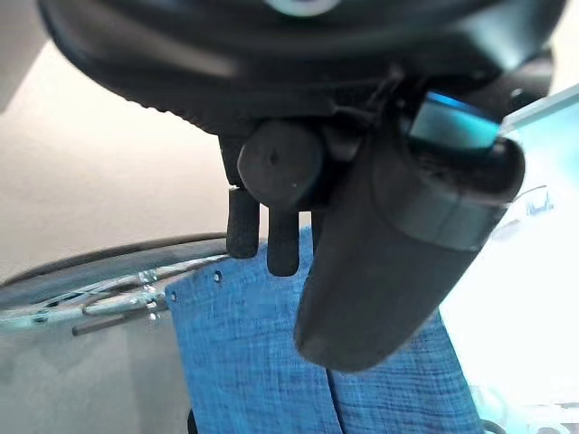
### Does point column 242, row 174 lie farther from the camera than point column 458, row 402?
No.

### Which lies at a shorter distance from the camera: point column 234, row 172 or point column 299, row 181? Use a full sentence.
Of point column 234, row 172 and point column 299, row 181, the shallower in depth is point column 299, row 181.

### Straight-line distance, point column 242, row 174 to point column 324, row 373? Give it in cm. Use a full sentence.
The actual distance between point column 242, row 174 and point column 324, row 373 is close to 16.0 cm.

### I'd like the distance from the camera to point column 324, row 373. Give it in cm. Use a full sentence.
The distance between the camera and point column 324, row 373 comes out to 18.1 cm.

### quick q: point column 262, row 80 under 10 cm from the cam?
Yes.

